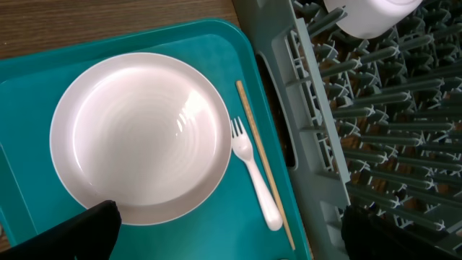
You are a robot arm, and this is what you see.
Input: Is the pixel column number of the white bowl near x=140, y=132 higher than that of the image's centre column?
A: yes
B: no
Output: B
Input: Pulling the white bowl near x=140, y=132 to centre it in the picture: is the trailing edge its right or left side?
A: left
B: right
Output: A
